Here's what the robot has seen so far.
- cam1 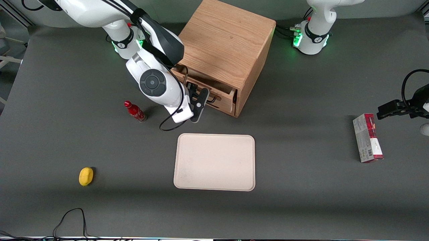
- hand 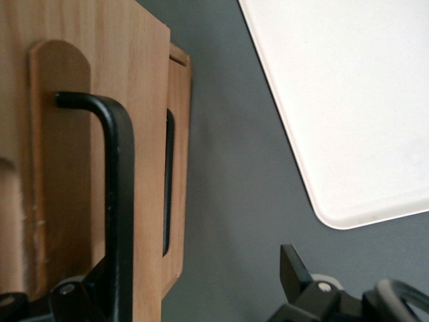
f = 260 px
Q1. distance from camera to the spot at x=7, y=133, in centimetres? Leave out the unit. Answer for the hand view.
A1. 10.6

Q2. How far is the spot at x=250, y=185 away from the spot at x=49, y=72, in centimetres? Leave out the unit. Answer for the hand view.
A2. 29.4

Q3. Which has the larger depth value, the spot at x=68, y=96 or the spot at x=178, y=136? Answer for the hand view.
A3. spot at x=178, y=136

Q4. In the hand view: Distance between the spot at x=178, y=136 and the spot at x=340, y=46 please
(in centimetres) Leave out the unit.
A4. 23.6

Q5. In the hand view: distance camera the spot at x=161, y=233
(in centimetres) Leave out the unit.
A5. 24.0

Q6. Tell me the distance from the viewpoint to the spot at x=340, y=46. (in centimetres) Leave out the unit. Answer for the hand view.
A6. 31.9

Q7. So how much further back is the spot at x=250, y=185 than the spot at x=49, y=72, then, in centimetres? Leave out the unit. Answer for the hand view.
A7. 25.4

